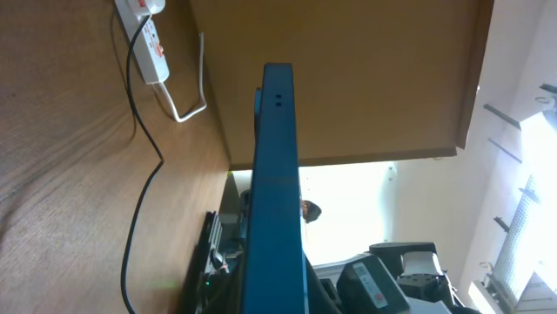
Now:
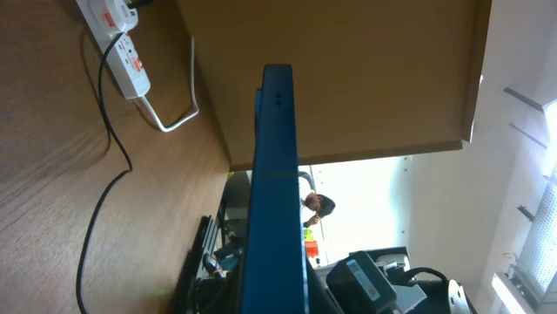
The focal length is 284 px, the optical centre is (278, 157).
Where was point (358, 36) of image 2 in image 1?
[365, 41]
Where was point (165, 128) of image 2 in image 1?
[179, 118]
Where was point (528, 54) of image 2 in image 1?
[507, 73]
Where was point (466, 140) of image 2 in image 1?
[461, 147]
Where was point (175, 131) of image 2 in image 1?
[186, 122]
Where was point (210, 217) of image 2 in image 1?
[214, 213]
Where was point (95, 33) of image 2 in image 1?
[122, 14]
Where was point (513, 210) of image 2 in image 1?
[490, 222]
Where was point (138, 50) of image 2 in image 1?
[160, 36]
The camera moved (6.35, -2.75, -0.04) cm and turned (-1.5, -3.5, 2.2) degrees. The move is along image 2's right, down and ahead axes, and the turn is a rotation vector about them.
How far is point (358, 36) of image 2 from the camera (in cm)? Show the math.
In image 1: (365, 41)
Lens distortion: small
With the camera's turn undone = (365, 41) rotated by (1.5, 3.5, -2.2) degrees = (381, 26)
Parallax in x = 381 - 358 = 23 px
Pixels from centre = 381 - 278 = 103 px
Depth = (focal length * move right - pixels from centre * move ahead) / parallax = (284 * 6.35 - 103 * (-0.04)) / 23 = (1803.4 - (-4.12)) / 23 = 1807.52 / 23 = 78.6 cm
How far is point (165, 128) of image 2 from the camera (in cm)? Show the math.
In image 1: (179, 118)
Lens distortion: small
With the camera's turn undone = (179, 118) rotated by (1.5, 3.5, -2.2) degrees = (196, 115)
Parallax in x = 196 - 165 = 31 px
Pixels from centre = 196 - 278 = -82 px
Depth = (focal length * move right - pixels from centre * move ahead) / parallax = (284 * 6.35 - (-82) * (-0.04)) / 31 = (1803.4 - 3.28) / 31 = 1800.12 / 31 = 58.1 cm
